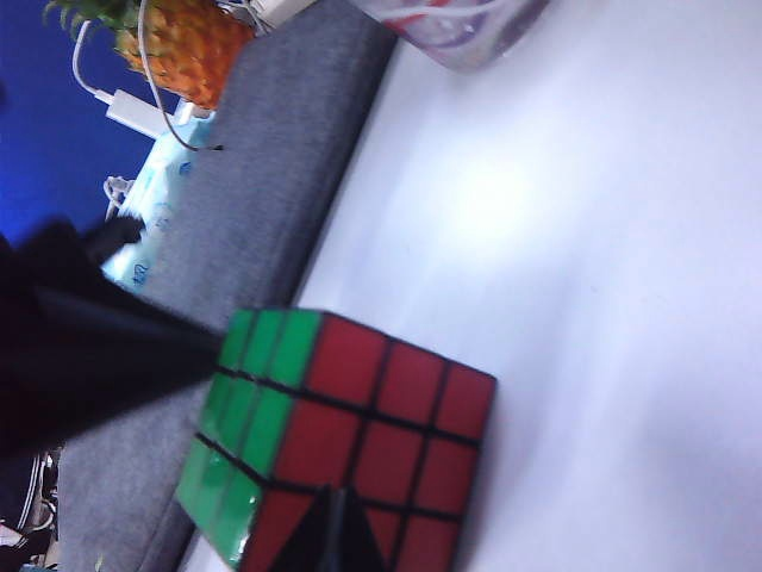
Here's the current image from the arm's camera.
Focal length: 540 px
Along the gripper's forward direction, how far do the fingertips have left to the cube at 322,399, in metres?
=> 0.025
